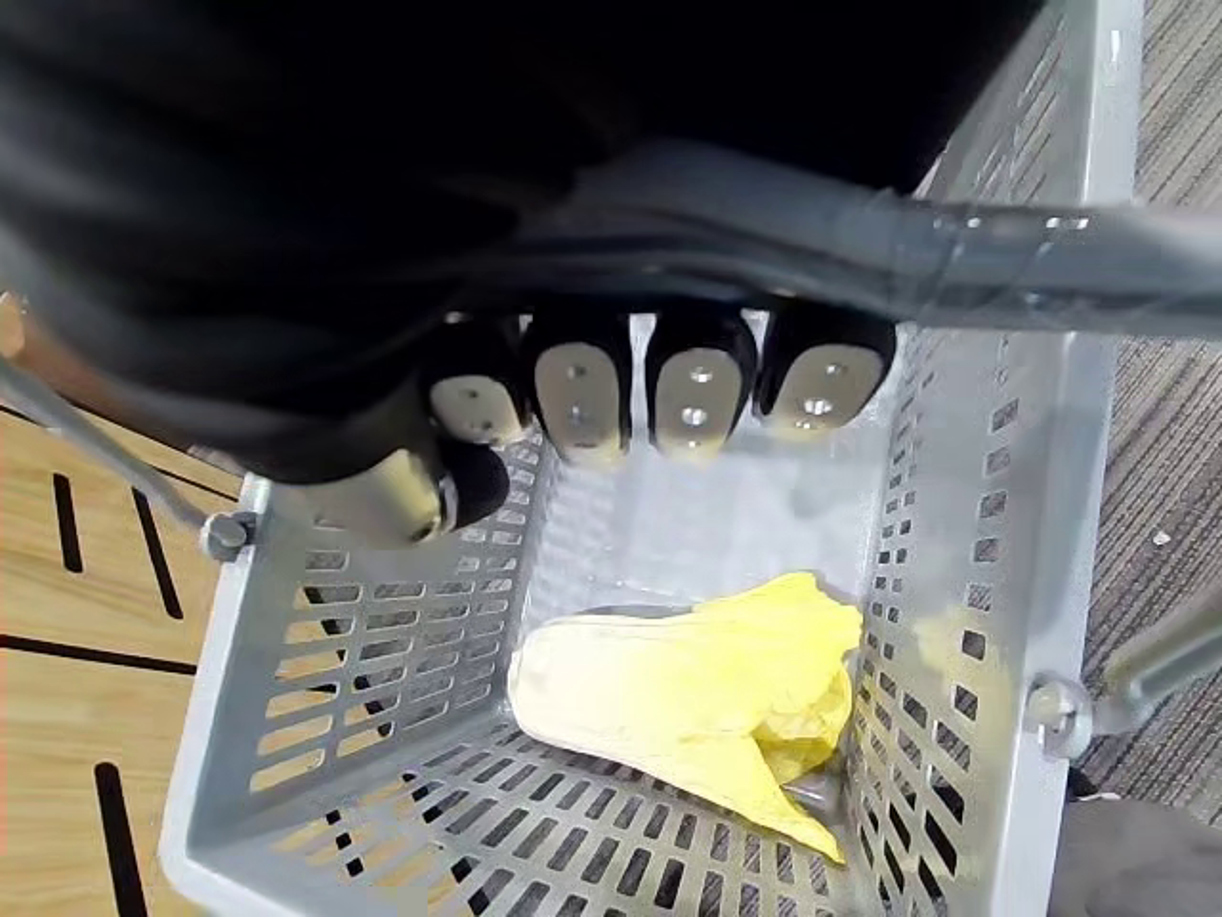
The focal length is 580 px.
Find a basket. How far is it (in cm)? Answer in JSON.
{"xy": [451, 822], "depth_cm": 23.8}
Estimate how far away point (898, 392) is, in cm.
29.9
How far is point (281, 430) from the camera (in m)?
0.066
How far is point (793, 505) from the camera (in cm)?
31.4
